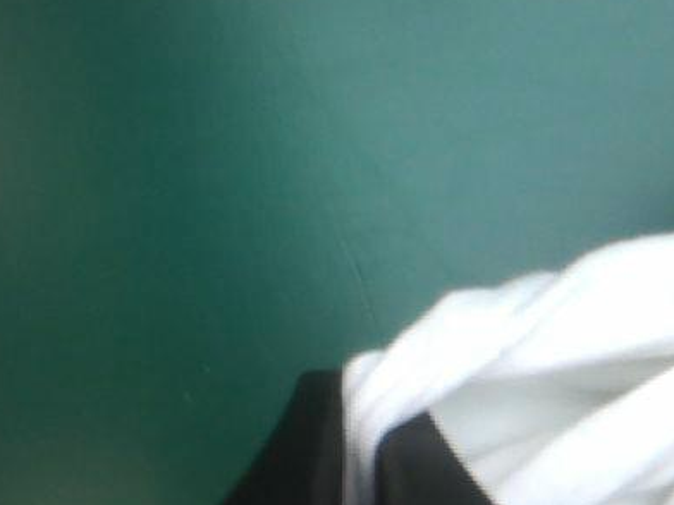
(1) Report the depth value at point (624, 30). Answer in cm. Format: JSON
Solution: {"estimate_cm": 34.9}
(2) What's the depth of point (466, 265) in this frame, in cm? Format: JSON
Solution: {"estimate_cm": 34.3}
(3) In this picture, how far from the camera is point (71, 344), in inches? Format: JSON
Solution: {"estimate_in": 14.3}
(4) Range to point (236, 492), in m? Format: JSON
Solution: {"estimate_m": 0.086}
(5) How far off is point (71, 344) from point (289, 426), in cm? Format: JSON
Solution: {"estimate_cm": 28.5}
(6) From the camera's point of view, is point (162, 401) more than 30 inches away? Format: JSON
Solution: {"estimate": false}
